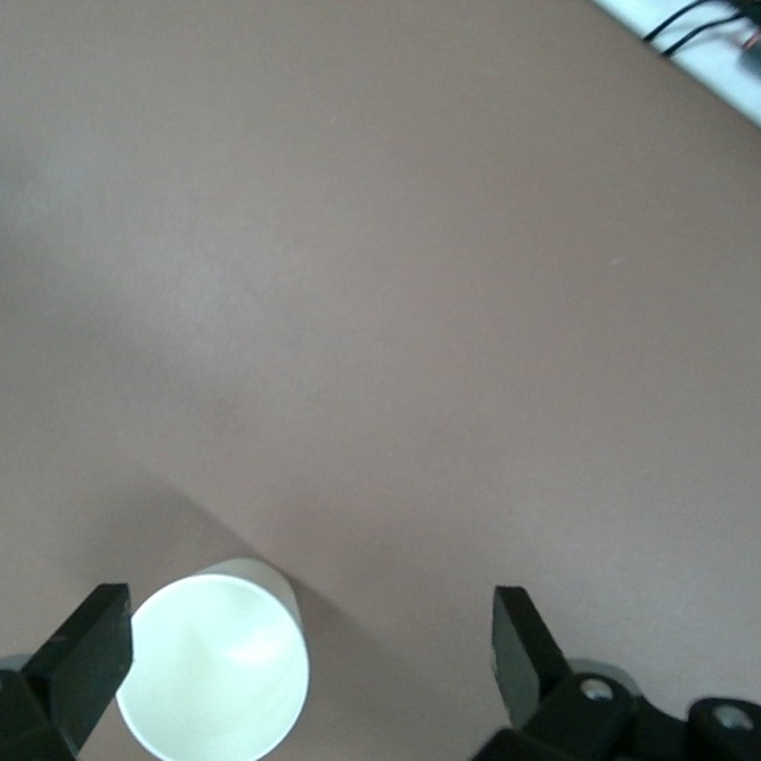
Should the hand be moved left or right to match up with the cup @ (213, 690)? left
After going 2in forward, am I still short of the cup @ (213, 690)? yep
